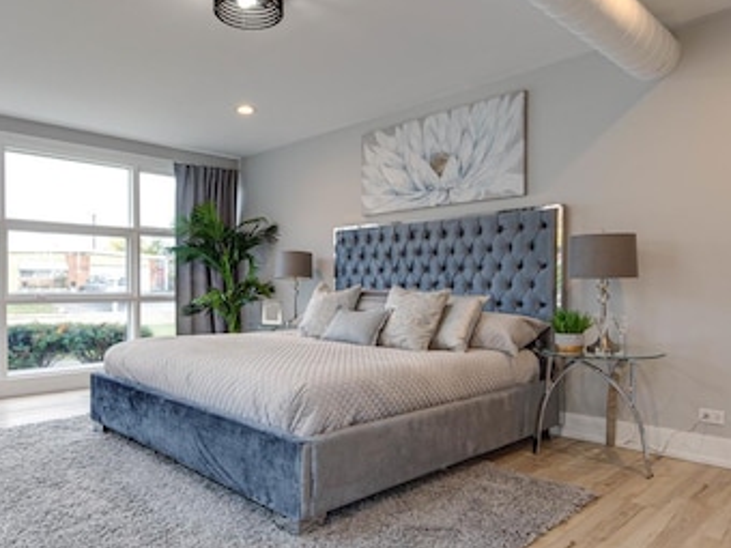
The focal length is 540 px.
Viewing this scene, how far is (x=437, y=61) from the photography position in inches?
150

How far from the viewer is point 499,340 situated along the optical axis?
11.4ft

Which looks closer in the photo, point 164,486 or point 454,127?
point 164,486

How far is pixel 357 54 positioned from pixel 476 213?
1470 millimetres

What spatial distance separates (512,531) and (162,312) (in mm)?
4790

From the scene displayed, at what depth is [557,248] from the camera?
3773 millimetres

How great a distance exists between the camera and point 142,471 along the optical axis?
280 centimetres

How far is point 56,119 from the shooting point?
487 cm

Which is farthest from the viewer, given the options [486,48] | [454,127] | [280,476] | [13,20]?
[454,127]

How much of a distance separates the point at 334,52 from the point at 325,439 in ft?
8.49

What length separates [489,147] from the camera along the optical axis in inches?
165

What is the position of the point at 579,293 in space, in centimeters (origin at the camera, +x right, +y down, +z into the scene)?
(141, 14, 375)

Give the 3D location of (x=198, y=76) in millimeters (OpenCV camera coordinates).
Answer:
(-1235, -1437, 3972)

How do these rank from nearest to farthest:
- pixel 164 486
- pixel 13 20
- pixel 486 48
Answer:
pixel 164 486 → pixel 13 20 → pixel 486 48

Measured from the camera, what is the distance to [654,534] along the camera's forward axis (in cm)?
227

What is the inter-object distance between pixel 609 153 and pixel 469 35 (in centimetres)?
117

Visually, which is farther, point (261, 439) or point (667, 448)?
point (667, 448)

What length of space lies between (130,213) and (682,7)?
5032 millimetres

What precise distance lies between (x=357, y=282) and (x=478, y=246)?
1.29 m

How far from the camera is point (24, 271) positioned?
16.3ft

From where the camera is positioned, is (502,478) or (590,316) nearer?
(502,478)

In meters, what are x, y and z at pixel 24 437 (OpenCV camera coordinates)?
(-2.25, 1.08, 3.37)

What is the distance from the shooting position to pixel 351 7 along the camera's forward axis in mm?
3067
